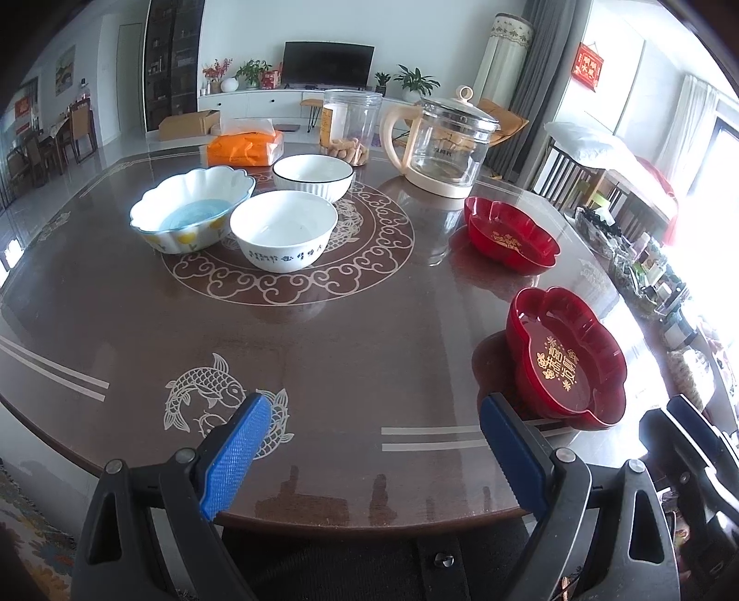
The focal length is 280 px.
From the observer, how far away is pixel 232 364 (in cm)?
21.7

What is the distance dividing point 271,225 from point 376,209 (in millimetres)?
177

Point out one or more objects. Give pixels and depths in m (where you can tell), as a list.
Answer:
- ribbed white bowl (313, 176)
- scalloped blue-inside bowl (192, 215): 0.323 m
- glass kettle (439, 148)
- orange tissue pack (245, 148): 0.433 m

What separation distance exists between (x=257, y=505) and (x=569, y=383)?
31.2 cm

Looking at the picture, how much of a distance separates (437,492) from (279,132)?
625 mm

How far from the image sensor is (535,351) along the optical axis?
26.7cm

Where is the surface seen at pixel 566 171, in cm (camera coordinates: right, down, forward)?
(150.5, -114.5, 163.2)

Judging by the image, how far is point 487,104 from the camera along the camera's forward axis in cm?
179.1

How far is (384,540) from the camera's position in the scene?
0.536ft

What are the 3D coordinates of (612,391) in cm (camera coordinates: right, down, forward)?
(26.9, 8.3, 22.8)

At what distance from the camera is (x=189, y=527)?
0.134 feet

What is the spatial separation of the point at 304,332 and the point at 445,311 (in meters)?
0.150

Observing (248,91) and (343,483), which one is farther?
(248,91)

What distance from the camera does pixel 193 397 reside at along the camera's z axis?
191mm

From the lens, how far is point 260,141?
0.436 meters

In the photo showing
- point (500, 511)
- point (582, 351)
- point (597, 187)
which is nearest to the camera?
point (500, 511)

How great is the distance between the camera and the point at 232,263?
29.1cm

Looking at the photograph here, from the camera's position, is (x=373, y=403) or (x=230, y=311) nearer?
(x=373, y=403)
